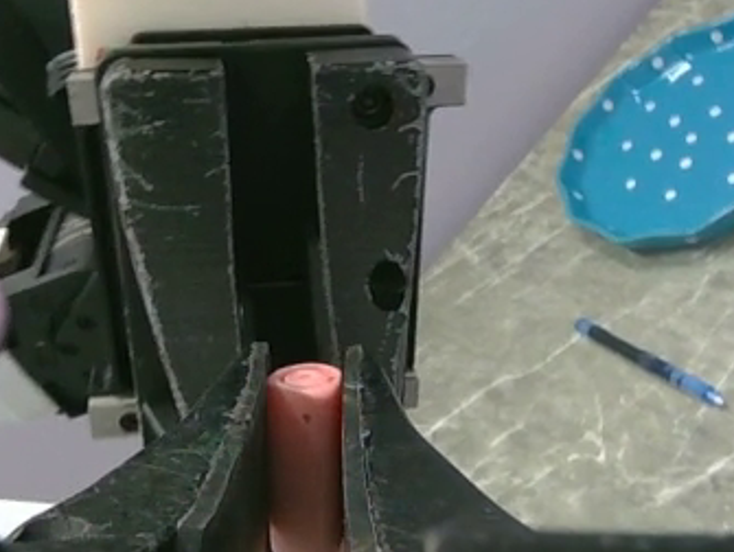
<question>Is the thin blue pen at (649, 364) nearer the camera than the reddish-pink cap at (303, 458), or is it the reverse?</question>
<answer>The reddish-pink cap.</answer>
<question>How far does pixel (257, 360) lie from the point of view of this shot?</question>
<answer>Roughly 13.7 cm.</answer>
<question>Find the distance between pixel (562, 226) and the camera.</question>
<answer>Roughly 64.1 cm.</answer>
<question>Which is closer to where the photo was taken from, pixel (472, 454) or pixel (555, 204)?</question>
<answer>Pixel (472, 454).</answer>
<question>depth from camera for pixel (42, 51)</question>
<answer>Roughly 22.1 cm.</answer>
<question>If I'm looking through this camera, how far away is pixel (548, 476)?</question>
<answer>Roughly 51.9 cm.</answer>
